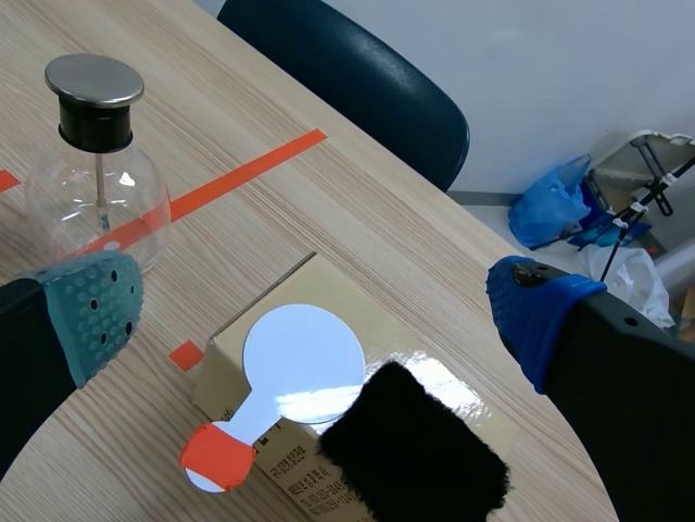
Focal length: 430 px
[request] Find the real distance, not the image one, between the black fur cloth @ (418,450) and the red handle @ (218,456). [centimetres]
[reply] 10.0 centimetres
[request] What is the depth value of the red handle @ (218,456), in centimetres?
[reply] 19.2 centimetres
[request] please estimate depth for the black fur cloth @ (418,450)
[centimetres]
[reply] 22.1 centimetres
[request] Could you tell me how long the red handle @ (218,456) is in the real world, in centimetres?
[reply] 3.1 centimetres
